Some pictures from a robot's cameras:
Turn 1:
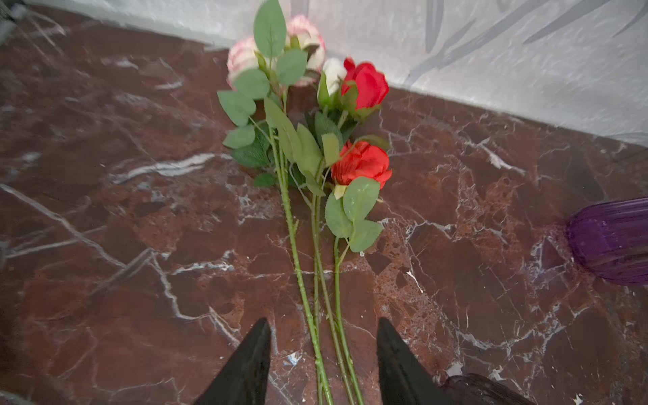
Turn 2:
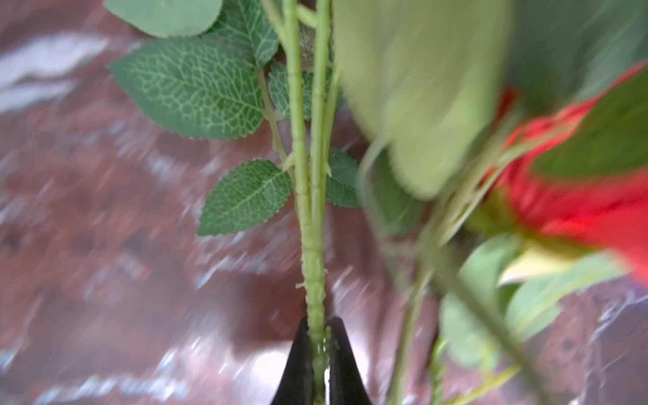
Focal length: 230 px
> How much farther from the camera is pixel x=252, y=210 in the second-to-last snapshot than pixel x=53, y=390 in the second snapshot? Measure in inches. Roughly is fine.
7 in
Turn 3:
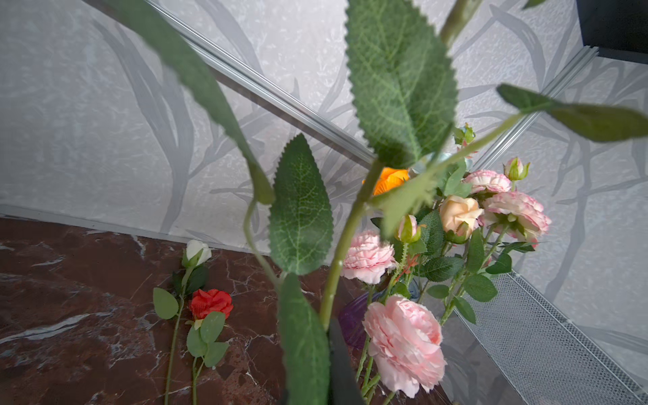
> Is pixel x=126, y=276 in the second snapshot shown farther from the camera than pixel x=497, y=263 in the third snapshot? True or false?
false
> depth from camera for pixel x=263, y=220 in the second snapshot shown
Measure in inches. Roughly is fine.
3 in
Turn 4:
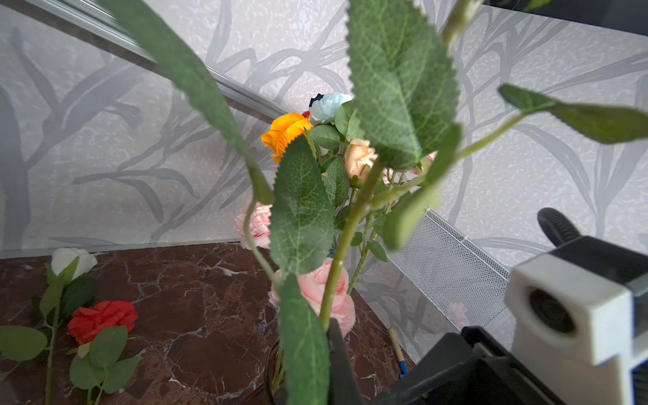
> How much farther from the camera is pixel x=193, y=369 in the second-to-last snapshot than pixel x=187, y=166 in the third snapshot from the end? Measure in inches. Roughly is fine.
11 in
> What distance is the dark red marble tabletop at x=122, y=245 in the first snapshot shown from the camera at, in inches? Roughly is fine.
9 in
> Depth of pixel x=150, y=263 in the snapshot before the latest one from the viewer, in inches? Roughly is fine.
18 in
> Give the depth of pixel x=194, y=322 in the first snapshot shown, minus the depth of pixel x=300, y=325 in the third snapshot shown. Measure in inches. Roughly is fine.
6 in
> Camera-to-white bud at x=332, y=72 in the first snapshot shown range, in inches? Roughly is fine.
11 in
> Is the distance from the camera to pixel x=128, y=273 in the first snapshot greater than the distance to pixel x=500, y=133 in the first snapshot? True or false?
false
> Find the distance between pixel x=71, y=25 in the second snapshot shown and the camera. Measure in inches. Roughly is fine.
3 in
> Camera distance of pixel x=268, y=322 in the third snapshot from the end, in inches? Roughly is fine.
4 in
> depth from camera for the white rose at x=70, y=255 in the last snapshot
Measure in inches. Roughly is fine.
15 in
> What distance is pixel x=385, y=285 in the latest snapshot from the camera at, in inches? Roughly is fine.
33 in
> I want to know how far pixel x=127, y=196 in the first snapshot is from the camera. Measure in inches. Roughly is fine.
9 in
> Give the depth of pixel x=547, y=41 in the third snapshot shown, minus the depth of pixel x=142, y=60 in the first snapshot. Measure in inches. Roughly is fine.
12 in
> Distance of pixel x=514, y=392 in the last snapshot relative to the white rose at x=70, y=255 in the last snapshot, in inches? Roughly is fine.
23 in
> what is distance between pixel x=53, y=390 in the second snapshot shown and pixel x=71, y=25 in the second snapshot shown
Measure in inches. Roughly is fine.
5 in
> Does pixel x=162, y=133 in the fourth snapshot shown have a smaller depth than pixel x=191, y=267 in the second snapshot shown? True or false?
false
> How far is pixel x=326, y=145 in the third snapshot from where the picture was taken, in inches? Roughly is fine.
22 in
